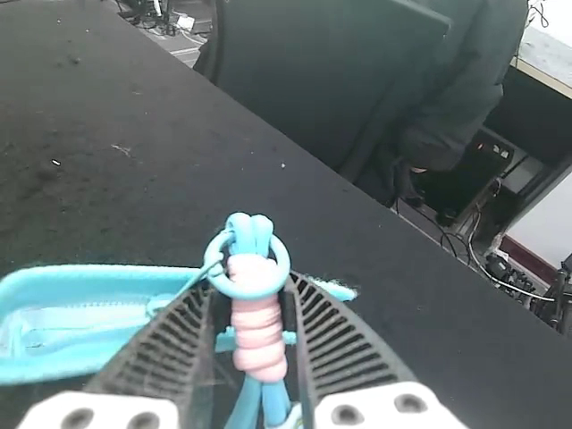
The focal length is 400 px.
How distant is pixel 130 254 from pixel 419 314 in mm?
262

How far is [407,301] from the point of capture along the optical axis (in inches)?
14.92

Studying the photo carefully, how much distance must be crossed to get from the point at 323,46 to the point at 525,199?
0.980 meters

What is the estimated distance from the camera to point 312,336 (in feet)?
0.319

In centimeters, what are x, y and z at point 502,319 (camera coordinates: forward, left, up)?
(39.4, -21.4, -10.6)

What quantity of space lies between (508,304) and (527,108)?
3.292 ft

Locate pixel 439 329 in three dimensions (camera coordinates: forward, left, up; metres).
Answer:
(0.368, -0.143, -0.107)

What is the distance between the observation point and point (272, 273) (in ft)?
0.390

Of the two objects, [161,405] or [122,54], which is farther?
[122,54]

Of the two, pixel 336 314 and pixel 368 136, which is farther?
pixel 368 136

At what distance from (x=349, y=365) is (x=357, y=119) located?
0.669m

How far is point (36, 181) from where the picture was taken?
0.360 meters

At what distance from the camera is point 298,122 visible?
2.481ft

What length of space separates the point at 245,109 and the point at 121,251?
0.249 meters

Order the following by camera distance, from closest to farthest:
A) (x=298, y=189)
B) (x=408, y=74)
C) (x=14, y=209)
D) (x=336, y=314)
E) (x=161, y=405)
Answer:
(x=161, y=405) < (x=336, y=314) < (x=14, y=209) < (x=298, y=189) < (x=408, y=74)

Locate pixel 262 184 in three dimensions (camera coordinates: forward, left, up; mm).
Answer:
(430, 20, 28)

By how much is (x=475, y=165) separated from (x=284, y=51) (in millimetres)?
836

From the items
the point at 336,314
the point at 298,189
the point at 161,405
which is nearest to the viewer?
the point at 161,405

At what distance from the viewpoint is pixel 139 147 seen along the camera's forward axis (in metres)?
0.419

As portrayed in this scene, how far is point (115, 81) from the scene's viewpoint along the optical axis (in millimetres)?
479

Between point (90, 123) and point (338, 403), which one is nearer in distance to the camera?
point (338, 403)

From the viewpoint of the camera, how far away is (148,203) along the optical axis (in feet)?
1.234

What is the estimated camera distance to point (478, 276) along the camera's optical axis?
423mm
